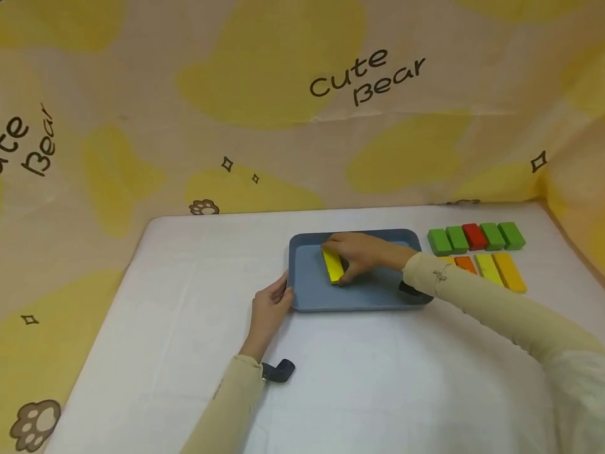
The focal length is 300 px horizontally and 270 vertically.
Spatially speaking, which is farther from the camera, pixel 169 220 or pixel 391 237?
pixel 169 220

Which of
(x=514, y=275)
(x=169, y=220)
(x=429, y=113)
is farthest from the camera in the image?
(x=169, y=220)

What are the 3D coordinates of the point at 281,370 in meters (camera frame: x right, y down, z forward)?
(-0.035, 0.266, 0.499)

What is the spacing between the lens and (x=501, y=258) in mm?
597

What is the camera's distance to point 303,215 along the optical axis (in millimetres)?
742

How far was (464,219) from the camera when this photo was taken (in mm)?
655

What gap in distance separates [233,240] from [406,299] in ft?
1.341

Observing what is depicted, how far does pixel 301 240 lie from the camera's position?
2.148ft

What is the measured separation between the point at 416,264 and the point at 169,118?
50.1cm

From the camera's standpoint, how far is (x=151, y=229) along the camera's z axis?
753 millimetres

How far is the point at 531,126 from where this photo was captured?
522 millimetres

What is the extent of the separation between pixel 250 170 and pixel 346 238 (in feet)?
0.870

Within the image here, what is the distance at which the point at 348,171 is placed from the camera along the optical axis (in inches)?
25.02

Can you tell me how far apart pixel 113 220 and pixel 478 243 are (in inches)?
30.28

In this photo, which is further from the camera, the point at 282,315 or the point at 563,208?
the point at 563,208

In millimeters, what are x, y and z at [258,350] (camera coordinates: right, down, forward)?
(-71, 222, 483)

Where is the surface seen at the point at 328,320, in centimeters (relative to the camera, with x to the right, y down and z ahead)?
(5.1, 20.1, 57.6)

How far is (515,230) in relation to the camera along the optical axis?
0.622 m

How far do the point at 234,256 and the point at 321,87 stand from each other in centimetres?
43.2

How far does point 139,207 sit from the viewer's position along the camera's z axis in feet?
2.324

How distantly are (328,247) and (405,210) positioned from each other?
0.806 ft

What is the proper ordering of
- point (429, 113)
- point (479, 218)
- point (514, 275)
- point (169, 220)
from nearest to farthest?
point (429, 113) → point (514, 275) → point (479, 218) → point (169, 220)

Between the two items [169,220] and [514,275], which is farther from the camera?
[169,220]
